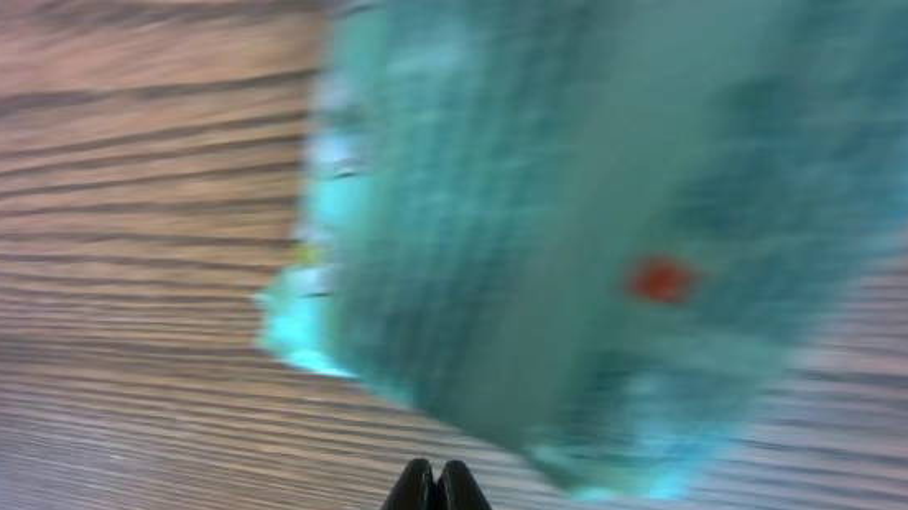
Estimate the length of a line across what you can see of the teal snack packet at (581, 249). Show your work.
Actual size ≈ 9.5 cm
Edges: (298, 249), (894, 249)
Apparent size = 894 − 298 = 596 px
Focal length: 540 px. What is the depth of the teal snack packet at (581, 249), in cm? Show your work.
Depth = focal length × actual size ÷ apparent size = 540 × 9.5 ÷ 596 = 8.6 cm
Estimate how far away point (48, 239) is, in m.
0.128
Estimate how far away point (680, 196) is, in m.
0.078
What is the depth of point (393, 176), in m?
0.089
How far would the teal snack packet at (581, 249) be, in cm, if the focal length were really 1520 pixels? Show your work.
Depth = focal length × actual size ÷ apparent size = 1520 × 9.5 ÷ 596 = 24.2 cm
